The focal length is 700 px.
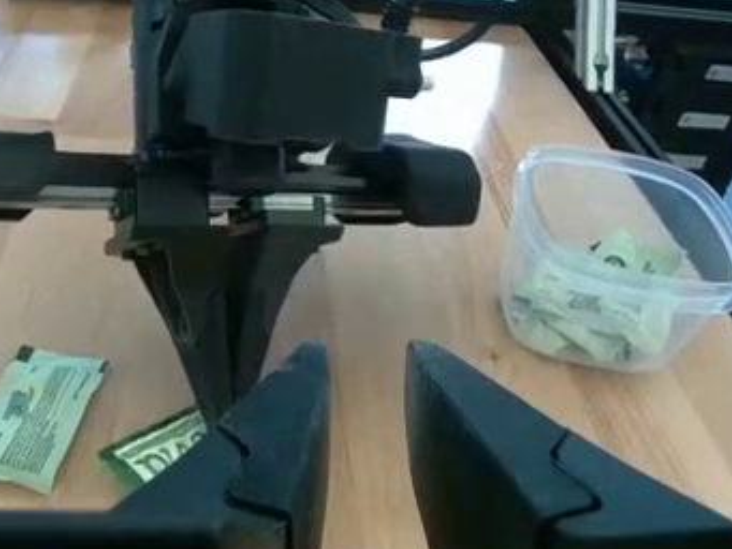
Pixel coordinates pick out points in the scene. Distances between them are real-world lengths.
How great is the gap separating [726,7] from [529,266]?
46.1cm

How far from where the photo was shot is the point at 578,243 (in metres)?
0.326

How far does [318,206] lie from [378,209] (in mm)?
36

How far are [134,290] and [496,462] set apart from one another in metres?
0.235

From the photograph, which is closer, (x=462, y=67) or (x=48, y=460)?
(x=48, y=460)

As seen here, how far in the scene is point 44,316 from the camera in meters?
0.259

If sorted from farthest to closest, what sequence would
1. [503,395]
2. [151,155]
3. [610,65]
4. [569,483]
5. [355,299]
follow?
[610,65], [355,299], [151,155], [503,395], [569,483]

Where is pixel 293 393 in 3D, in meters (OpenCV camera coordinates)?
(-0.009, 0.014, 0.084)

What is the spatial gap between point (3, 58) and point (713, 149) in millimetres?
584

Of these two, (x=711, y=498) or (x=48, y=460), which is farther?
(x=711, y=498)

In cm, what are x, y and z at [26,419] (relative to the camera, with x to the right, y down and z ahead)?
(-11.4, 4.9, 22.3)

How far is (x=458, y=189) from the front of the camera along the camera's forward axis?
0.257 m

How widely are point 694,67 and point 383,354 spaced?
0.461 m

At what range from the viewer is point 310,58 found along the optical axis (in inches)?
6.89

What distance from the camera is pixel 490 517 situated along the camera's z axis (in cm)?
7.1

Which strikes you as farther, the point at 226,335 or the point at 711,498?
the point at 711,498

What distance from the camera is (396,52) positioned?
0.619 feet

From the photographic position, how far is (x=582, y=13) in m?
0.512

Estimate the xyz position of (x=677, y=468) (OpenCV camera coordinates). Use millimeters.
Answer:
(110, 69, 266)

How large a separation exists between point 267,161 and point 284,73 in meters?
0.051

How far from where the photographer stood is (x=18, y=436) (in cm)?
21.8

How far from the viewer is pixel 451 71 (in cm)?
49.3

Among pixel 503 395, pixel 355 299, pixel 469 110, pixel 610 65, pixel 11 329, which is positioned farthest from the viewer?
pixel 610 65
